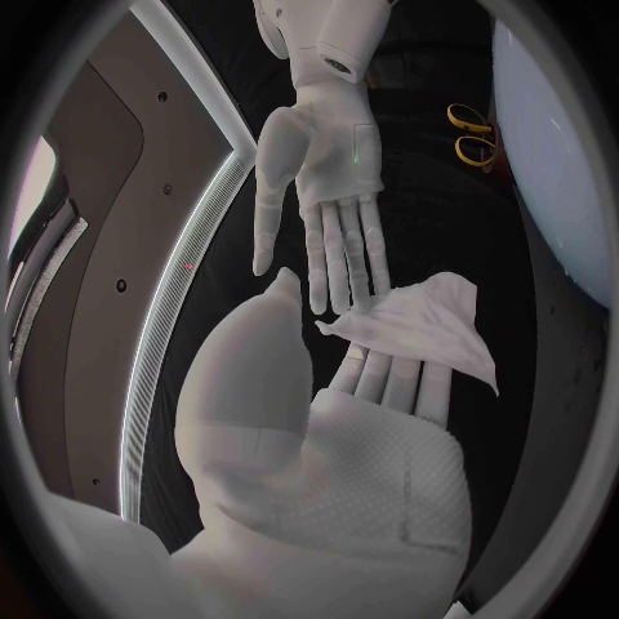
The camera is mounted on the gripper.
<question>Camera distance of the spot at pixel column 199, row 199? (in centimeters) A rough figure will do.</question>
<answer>Estimated at 102cm.</answer>
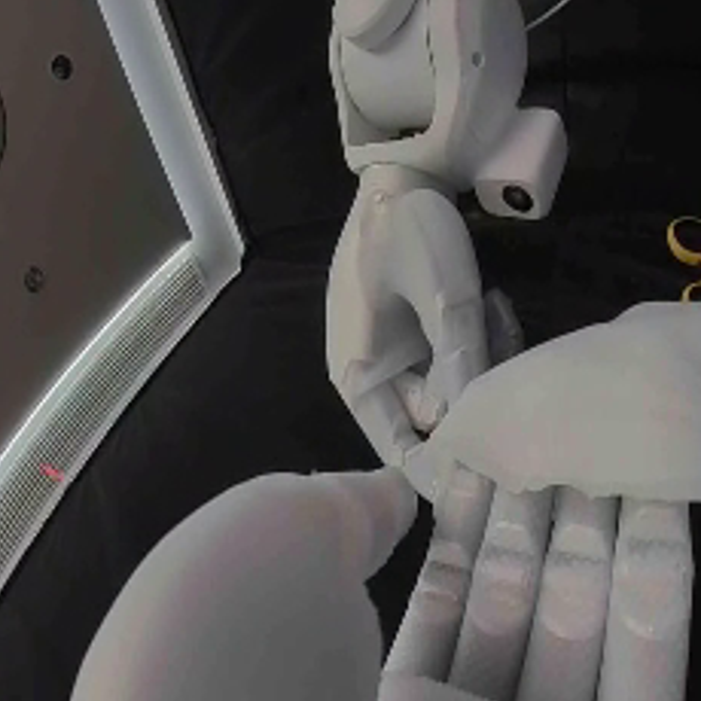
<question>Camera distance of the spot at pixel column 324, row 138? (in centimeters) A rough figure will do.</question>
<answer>Estimated at 135cm.</answer>
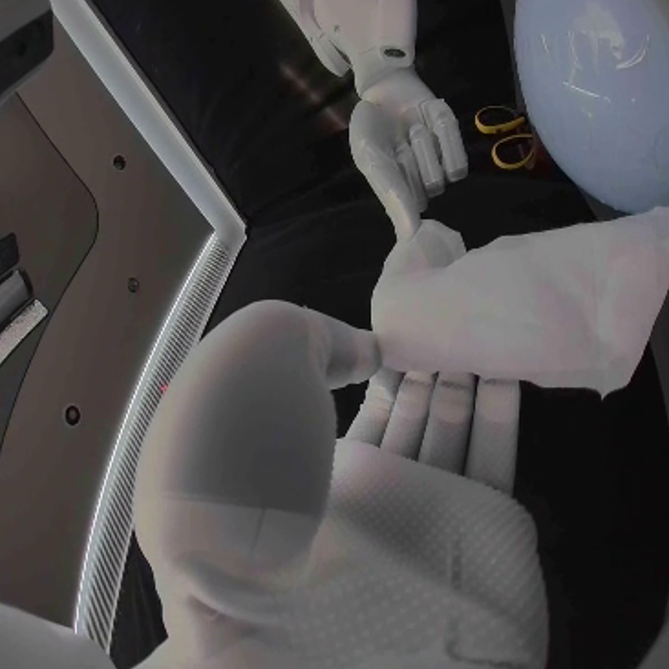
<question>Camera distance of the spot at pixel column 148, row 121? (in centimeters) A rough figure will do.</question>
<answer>Estimated at 98cm.</answer>
